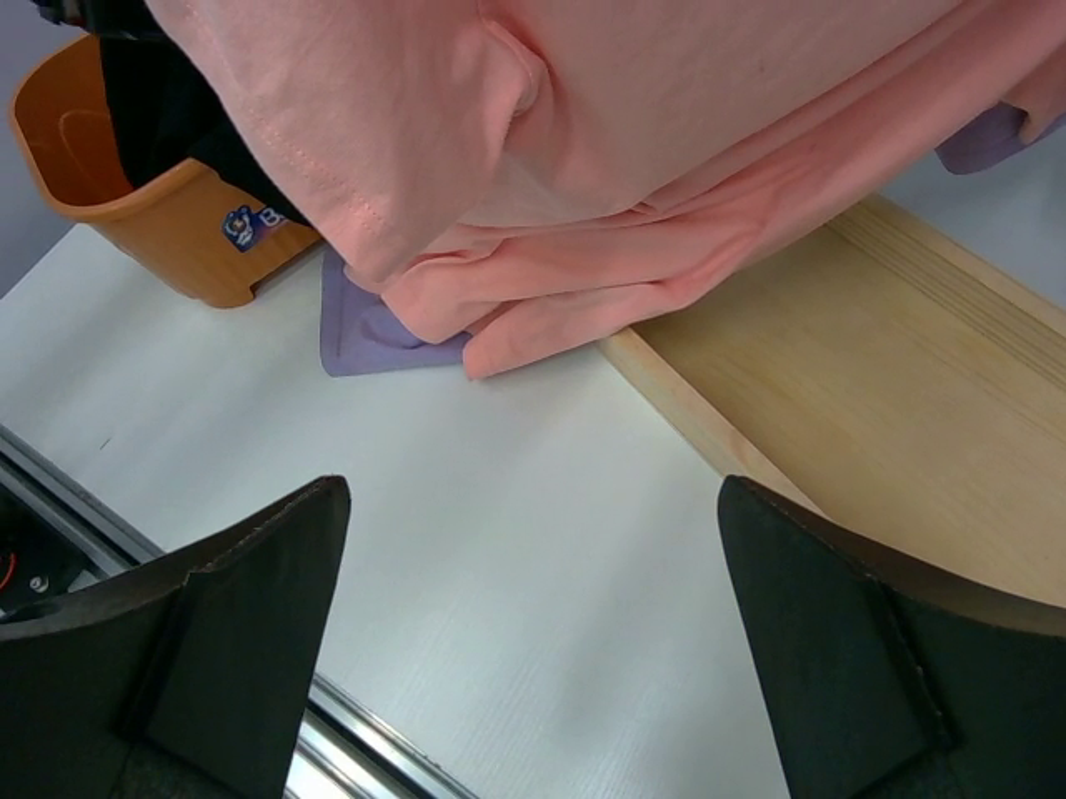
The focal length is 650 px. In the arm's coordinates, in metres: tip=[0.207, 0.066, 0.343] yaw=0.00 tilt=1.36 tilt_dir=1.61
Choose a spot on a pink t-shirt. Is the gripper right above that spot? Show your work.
Pink t-shirt: pixel (542, 173)
Going straight down, the gripper lands at: (632, 662)
Gap right in the picture: about -0.014 m
Gap up in the picture: about 0.202 m
Picture right, in the arm's axes = (cos(yaw), sin(yaw)) = (cos(0.00), sin(0.00)) = (1.000, 0.000)
Picture up, in the arm's axes = (-sin(yaw), cos(yaw)) = (0.000, 1.000)
Move = gap right * picture right + gap up * picture up = -0.014 * (1.000, 0.000) + 0.202 * (0.000, 1.000) = (-0.014, 0.202) m
Goal = tip + move = (0.207, 0.066) + (-0.014, 0.202) = (0.193, 0.268) m
Length of the move = sqrt((-0.014)^2 + 0.202^2) = 0.202 m
Lined up (within 0.02 m)? 0.202 >= 0.02, so no
